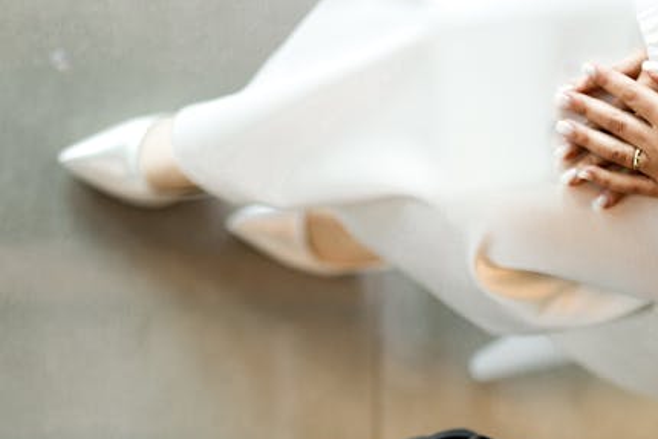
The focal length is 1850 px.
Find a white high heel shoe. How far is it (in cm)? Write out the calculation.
Location: (288, 240)
Edges: (231, 214), (383, 268)
Size in the image = √((383 − 231)² + (268 − 214)²) = 161 px
Actual size ≈ 14.9 cm
Depth = focal length × actual size / size in the image = 1850 × 14.9 / 161 = 171.2 cm
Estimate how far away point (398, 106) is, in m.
1.357
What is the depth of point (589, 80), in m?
1.266
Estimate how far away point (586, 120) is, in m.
1.281
